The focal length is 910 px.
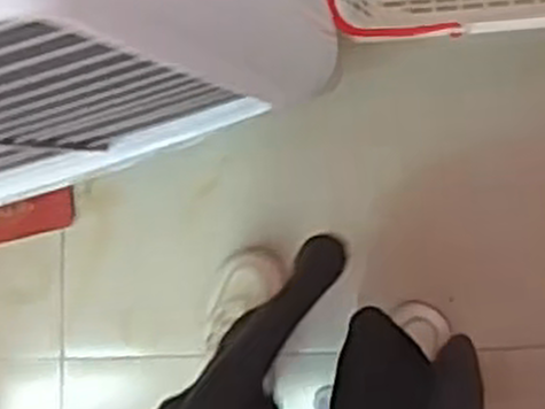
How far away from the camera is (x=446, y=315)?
1.23 m

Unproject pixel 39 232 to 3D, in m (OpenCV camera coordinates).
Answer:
(-0.286, 0.032, 1.291)

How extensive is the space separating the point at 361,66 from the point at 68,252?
45.0 centimetres

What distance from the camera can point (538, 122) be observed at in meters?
1.18

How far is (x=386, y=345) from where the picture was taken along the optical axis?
43.79 inches

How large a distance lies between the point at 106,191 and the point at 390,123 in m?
0.38

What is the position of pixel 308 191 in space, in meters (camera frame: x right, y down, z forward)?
(0.052, -0.018, 1.235)

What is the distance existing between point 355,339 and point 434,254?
196mm

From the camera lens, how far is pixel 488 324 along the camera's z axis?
1.23 m

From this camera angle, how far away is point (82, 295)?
1293mm

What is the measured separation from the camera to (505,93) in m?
1.19

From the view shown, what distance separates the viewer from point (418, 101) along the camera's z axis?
1.21 meters

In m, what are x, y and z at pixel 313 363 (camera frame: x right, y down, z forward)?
(0.060, 0.205, 1.221)

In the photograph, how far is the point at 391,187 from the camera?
1.23 metres

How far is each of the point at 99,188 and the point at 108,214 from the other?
3.5cm

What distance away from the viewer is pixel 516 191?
3.959 feet

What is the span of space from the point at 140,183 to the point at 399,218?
34.0cm
